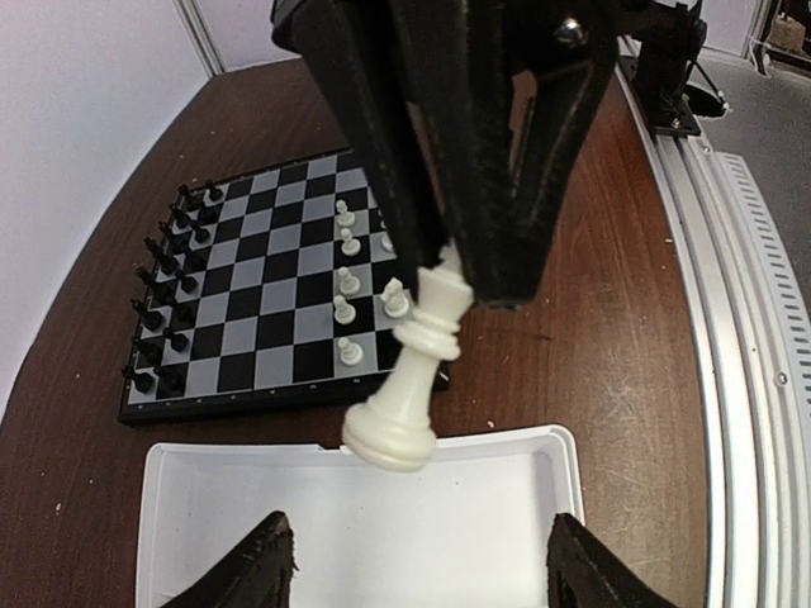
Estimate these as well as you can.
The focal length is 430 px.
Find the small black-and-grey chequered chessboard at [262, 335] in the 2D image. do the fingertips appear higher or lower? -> Lower.
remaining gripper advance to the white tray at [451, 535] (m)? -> 0.099
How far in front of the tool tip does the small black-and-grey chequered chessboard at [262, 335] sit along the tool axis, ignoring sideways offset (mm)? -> 220
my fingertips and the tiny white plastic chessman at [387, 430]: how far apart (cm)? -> 3.6
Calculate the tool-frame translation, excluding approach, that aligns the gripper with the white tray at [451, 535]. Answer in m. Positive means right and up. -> (+0.019, -0.133)
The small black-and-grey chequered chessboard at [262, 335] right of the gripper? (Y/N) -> N.
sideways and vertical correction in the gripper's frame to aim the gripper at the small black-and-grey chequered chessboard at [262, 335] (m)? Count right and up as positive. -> (-0.124, -0.057)
